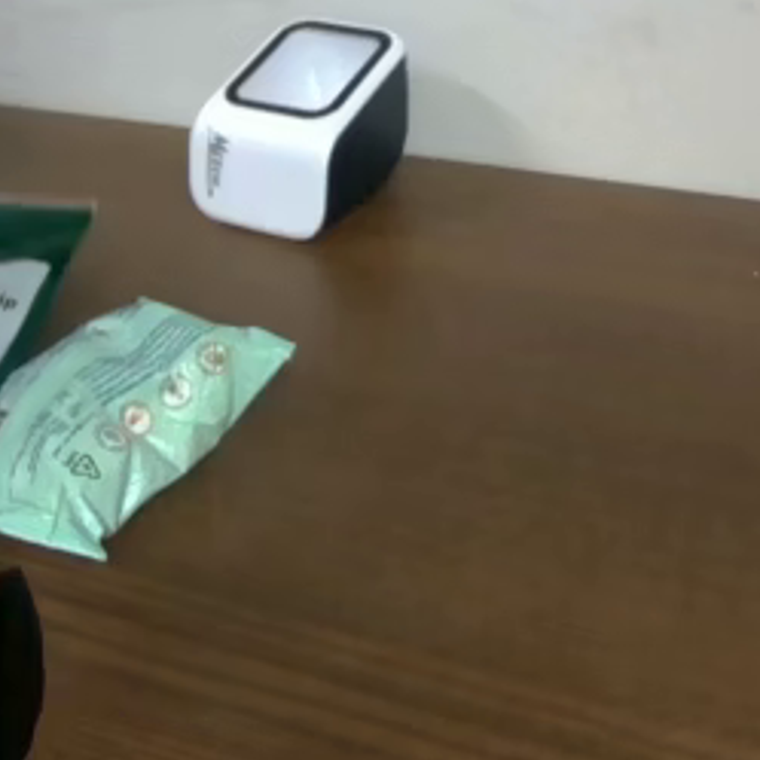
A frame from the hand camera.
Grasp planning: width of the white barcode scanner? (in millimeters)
That'd be about 102mm.
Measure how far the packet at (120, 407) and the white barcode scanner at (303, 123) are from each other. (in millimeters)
229mm or so.
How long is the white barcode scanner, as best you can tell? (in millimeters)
Estimated 145mm.
